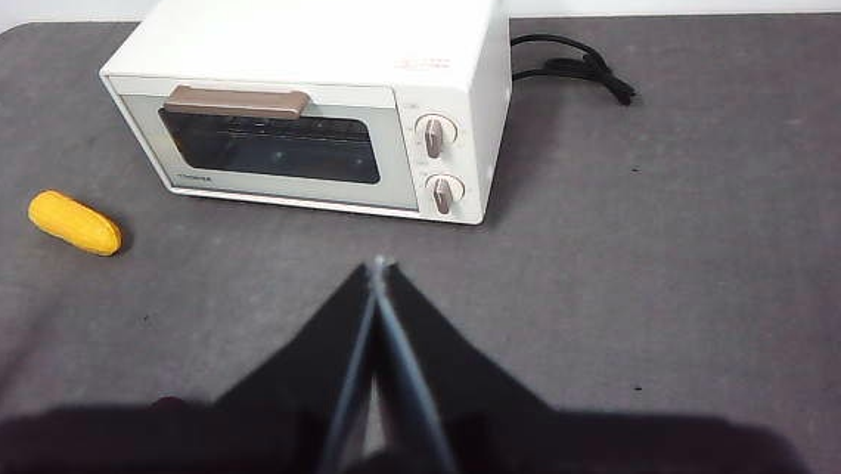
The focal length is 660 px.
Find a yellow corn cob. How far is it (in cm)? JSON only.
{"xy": [56, 211], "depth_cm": 74.2}
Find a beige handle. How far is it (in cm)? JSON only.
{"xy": [201, 101], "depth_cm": 60.3}
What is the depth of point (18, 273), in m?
0.739
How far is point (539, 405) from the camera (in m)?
0.083
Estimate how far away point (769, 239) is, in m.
0.619
